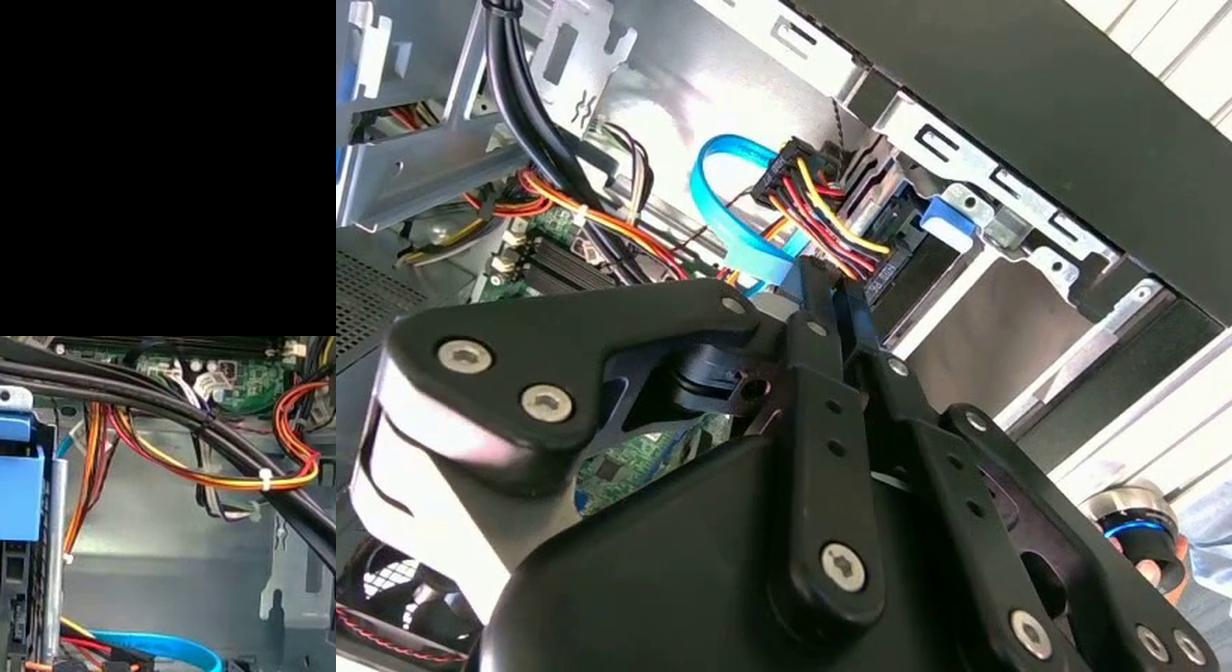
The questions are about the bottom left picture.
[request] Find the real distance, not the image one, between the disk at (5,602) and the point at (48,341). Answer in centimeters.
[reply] 13 cm.
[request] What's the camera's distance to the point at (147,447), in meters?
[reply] 0.27 m.
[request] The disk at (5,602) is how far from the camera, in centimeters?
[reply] 19 cm.
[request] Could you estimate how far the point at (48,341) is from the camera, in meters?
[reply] 0.26 m.
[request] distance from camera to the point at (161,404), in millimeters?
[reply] 271 mm.
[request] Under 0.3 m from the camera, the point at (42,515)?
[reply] Yep.
